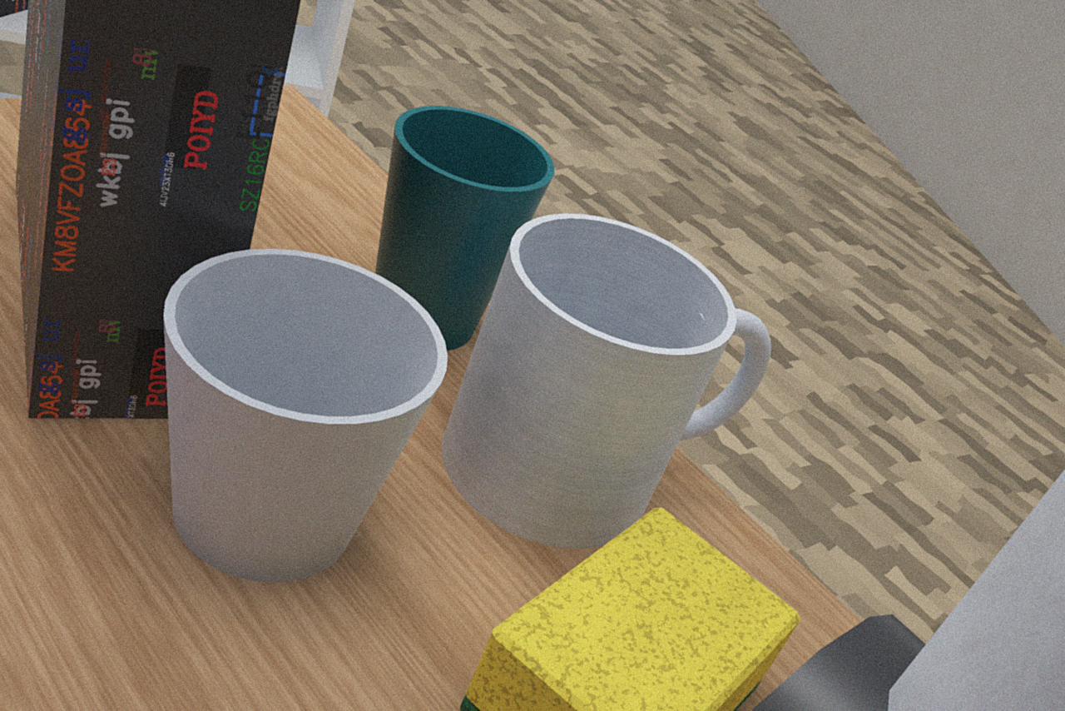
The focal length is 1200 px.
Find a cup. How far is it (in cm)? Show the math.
Position in the image: (299, 358)
Edges: (301, 251), (316, 573)
Size in the image = sqrt((316 - 301)^2 + (573 - 251)^2) = 322 px
Physical size: about 10.3 cm
Depth = focal length * physical size / size in the image = 1200 * 10.3 / 322 = 38.4 cm
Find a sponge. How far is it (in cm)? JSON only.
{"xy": [637, 632], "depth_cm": 35.7}
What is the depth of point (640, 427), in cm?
40.3
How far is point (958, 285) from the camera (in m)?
3.075
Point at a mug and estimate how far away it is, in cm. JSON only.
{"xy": [582, 395], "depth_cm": 39.3}
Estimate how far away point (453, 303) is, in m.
0.487
